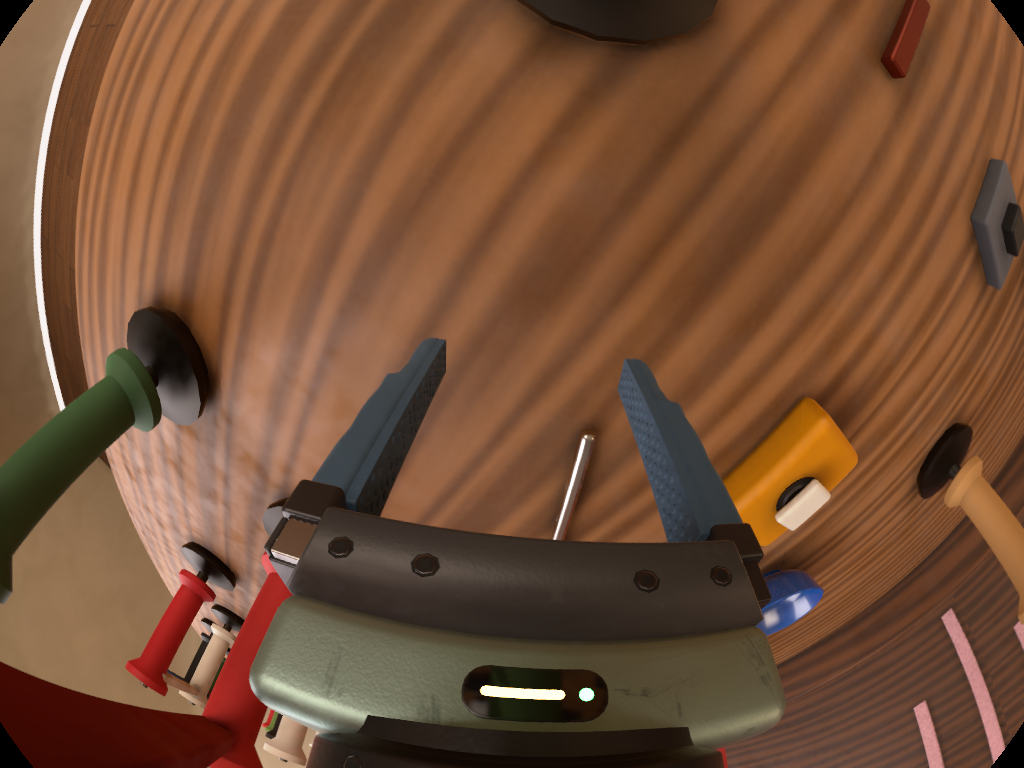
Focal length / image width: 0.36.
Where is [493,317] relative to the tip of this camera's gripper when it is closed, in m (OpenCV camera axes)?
(-0.020, -0.026, 0.026)

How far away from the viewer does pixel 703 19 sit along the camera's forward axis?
0.093m

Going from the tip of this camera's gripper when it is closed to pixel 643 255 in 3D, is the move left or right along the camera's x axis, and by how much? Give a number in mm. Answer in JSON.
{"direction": "right", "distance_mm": 57}

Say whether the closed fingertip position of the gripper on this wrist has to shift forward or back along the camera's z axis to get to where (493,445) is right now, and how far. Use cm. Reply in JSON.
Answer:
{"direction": "forward", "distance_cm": 6.8}

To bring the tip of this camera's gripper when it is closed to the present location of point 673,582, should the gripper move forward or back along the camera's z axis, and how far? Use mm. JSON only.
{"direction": "back", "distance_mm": 115}

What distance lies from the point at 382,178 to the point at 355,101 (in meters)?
0.048

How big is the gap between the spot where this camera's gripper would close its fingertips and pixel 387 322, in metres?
0.090

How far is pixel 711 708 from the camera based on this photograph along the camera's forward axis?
3.2 centimetres

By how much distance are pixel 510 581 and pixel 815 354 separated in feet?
0.812

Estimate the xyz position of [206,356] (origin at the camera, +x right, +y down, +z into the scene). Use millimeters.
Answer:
(-238, -21, 219)

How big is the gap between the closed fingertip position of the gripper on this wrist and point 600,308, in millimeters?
52

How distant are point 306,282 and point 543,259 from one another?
13.7 centimetres

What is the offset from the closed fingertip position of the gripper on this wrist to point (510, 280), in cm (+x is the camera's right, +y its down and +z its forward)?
(-1.1, -4.4, 1.6)

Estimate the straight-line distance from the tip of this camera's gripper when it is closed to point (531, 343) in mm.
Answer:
35

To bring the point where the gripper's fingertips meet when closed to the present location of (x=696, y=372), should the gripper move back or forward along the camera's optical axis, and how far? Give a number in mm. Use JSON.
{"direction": "forward", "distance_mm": 33}

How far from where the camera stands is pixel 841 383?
0.640ft

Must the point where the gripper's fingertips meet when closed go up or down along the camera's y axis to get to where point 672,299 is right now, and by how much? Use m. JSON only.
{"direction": "up", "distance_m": 0.036}

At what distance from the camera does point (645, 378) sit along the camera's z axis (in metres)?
0.145

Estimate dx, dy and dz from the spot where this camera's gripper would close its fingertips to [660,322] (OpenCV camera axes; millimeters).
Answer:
(71, -25, 21)

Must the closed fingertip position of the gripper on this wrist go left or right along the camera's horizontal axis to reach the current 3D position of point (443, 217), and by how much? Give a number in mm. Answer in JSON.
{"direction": "left", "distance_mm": 44}
